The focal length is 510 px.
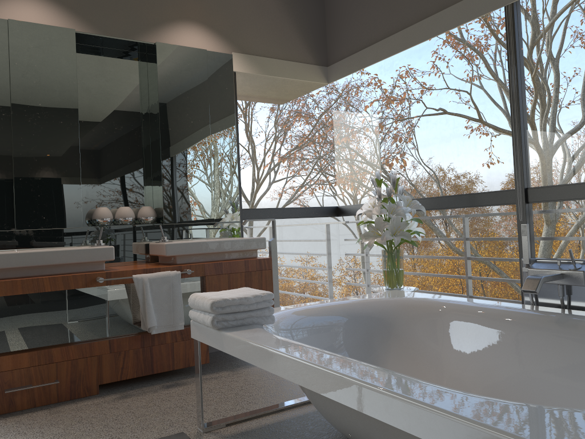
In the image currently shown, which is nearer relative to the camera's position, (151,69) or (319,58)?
(151,69)

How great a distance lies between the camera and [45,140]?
3265 mm

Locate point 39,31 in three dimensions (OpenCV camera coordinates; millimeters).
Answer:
(-1638, -1181, 3276)

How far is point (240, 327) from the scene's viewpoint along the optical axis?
2147 millimetres

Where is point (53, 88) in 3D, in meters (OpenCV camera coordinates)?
(-1.56, -0.82, 3.30)

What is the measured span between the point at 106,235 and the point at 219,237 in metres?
0.84

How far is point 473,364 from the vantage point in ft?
7.60

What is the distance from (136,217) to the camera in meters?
3.78

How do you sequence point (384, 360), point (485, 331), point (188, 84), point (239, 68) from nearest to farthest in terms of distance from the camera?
point (485, 331) < point (384, 360) < point (188, 84) < point (239, 68)

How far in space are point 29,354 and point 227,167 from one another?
189 centimetres

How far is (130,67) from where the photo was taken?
150 inches

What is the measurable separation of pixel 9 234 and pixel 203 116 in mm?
1556

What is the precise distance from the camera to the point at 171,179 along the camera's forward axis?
12.1 feet

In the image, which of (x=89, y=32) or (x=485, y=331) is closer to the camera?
(x=485, y=331)

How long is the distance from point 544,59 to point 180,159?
340 cm

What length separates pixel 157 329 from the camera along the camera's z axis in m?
3.06

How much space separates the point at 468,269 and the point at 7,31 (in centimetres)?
594

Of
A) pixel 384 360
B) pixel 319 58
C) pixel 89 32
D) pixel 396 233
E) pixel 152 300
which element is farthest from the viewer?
pixel 319 58

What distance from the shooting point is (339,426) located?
1990 mm

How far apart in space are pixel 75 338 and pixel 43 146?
4.10 feet

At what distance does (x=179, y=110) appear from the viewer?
376 centimetres

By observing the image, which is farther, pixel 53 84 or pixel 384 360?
pixel 53 84

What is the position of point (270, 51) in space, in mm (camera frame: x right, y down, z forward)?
(-184, -1360, 4236)
